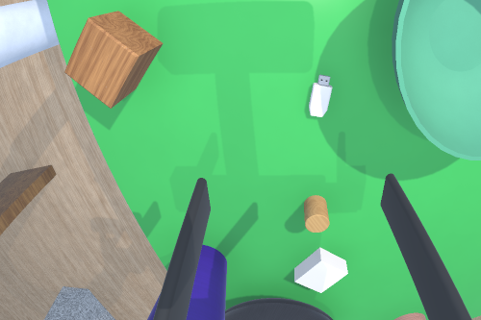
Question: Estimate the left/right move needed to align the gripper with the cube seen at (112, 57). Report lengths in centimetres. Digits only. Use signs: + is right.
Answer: -11.2

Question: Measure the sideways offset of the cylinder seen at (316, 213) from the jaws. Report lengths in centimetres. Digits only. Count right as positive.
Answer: 2.4

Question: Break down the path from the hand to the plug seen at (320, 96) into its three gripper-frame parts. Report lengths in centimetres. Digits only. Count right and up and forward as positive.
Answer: [2.5, 0.9, 10.5]

